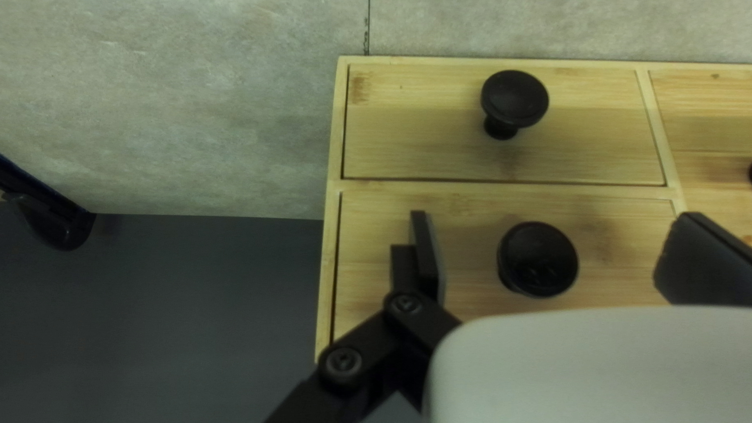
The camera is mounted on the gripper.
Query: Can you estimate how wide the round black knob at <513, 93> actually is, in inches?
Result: The real width of the round black knob at <513, 93> is roughly 1.2 inches.
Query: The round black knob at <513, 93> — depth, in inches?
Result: As far as I can tell, the round black knob at <513, 93> is 7.5 inches from the camera.
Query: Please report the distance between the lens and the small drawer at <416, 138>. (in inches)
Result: The depth of the small drawer at <416, 138> is 8.1 inches.
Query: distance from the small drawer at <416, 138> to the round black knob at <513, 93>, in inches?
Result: The distance of the small drawer at <416, 138> from the round black knob at <513, 93> is about 1.9 inches.
